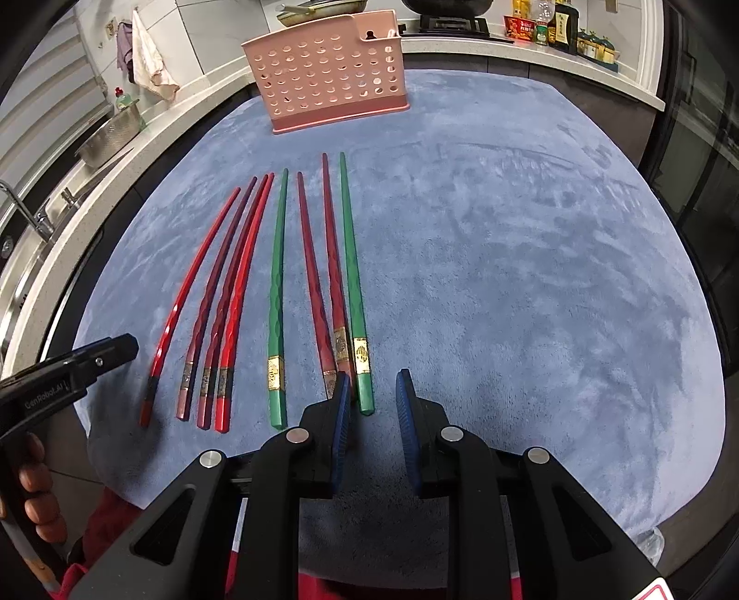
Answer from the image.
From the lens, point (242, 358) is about 16 cm away.
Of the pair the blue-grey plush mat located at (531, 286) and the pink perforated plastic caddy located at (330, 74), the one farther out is the pink perforated plastic caddy.
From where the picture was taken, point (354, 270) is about 18 cm away.
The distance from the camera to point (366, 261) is 18 cm.
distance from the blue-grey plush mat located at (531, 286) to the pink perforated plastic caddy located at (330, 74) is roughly 32 cm
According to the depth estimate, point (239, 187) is 26 cm from the camera.
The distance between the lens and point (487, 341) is 14 cm.
